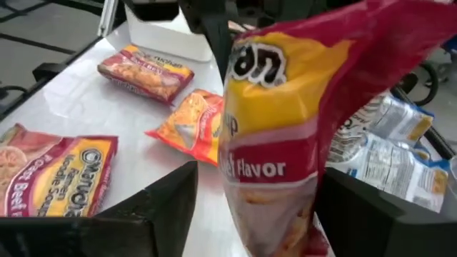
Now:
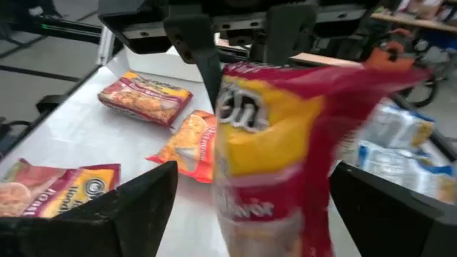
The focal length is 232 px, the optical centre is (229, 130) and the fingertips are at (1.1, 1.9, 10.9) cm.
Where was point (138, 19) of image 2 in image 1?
out of view
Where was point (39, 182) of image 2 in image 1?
[35, 147]
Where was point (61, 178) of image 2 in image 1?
[57, 145]
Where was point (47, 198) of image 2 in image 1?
[43, 163]
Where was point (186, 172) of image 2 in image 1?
[184, 149]
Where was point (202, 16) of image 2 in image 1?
out of view
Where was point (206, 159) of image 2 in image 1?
[204, 138]
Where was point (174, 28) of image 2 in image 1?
out of view
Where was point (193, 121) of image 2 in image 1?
[194, 100]
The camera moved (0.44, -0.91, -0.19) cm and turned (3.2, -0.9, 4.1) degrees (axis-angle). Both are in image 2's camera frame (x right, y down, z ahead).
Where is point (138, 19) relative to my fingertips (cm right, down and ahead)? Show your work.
Match in image 1: out of view, so can't triangulate
Depth ≈ 15.4 cm
Right of the camera = (x − centre x) × depth / focal length = (138 − 229) × 15.4 / 232 = -6.0 cm
Down from the camera = (y − centre y) × depth / focal length = (19 − 130) × 15.4 / 232 = -7.4 cm
Offset = (right, down, depth) − fingertips = (-6.0, -7.4, 15.4) − (1.1, 1.9, 10.9) = (-7.1, -9.3, 4.5) cm
Would closing now pinch that exact spot? no
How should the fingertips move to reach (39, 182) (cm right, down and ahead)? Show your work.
Match in image 1: (35, 147)
Lens distortion: small
Without the rotation = (35, 147) rotated by (-3.2, 0.9, -4.1) degrees = (42, 173)
Disparity in y = 173 − 182 = -9 px, too small to triangulate
Depth ≈ 24.1 cm
Right of the camera ≈ -20.0 cm
Down from the camera ≈ 5.5 cm
Offset = (right, down, depth) − fingertips = (-20.0, 5.5, 24.1) − (1.1, 1.9, 10.9) = (-21.1, 3.6, 13.2) cm
Would closing now pinch that exact spot? no
